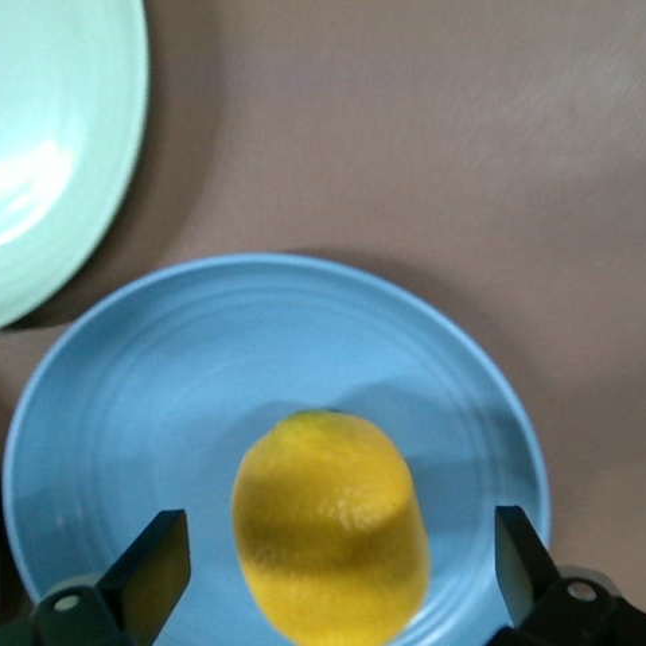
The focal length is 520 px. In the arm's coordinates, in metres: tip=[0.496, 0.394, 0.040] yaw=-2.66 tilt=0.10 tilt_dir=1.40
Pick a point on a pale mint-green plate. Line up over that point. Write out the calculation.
Pale mint-green plate: pixel (24, 147)
Spot straight below the gripper: (343, 514)
Offset right in the picture ~ -0.109 m
Offset up in the picture ~ 0.118 m
Picture right, in the arm's axes = (cos(yaw), sin(yaw)) = (cos(-2.66), sin(-2.66)) = (-0.886, -0.463)
Picture up, in the arm's axes = (-sin(yaw), cos(yaw)) = (0.463, -0.886)
Move = offset right * picture right + offset up * picture up = -0.109 * (-0.886, -0.463) + 0.118 * (0.463, -0.886) = (0.151, -0.054) m
New position = tip + move = (0.496, 0.394) + (0.151, -0.054) = (0.647, 0.340) m
Length of the move = sqrt(0.151**2 + (-0.054)**2) = 0.160 m
Already lined up (within 0.02 m)? 0.160 >= 0.02, so no
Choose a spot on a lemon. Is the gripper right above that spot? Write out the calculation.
Lemon: pixel (331, 529)
Spot straight below the gripper: (343, 514)
Offset right in the picture ~ 0.000 m
Offset up in the picture ~ 0.008 m (as if seen from straight overhead; perspective puts the point's pixel below the landing spot)
Picture right, in the arm's axes = (cos(yaw), sin(yaw)) = (cos(-2.66), sin(-2.66)) = (-0.886, -0.463)
Picture up, in the arm's axes = (-sin(yaw), cos(yaw)) = (0.463, -0.886)
Move = offset right * picture right + offset up * picture up = 0.000 * (-0.886, -0.463) + 0.008 * (0.463, -0.886) = (0.004, -0.007) m
New position = tip + move = (0.496, 0.394) + (0.004, -0.007) = (0.500, 0.387) m
Length of the move = sqrt(0.004**2 + (-0.007)**2) = 0.008 m
Lined up (within 0.02 m)? 0.008 < 0.02, so yes
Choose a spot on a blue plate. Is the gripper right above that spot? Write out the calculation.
Blue plate: pixel (147, 419)
Spot straight below the gripper: (343, 514)
Offset right in the picture ~ -0.077 m
Offset up in the picture ~ 0.020 m
Picture right, in the arm's axes = (cos(yaw), sin(yaw)) = (cos(-2.66), sin(-2.66)) = (-0.886, -0.463)
Picture up, in the arm's axes = (-sin(yaw), cos(yaw)) = (0.463, -0.886)
Move = offset right * picture right + offset up * picture up = -0.077 * (-0.886, -0.463) + 0.020 * (0.463, -0.886) = (0.077, 0.018) m
New position = tip + move = (0.496, 0.394) + (0.077, 0.018) = (0.573, 0.412) m
Length of the move = sqrt(0.077**2 + 0.018**2) = 0.079 m
Lined up (within 0.02 m)? 0.079 >= 0.02, so no
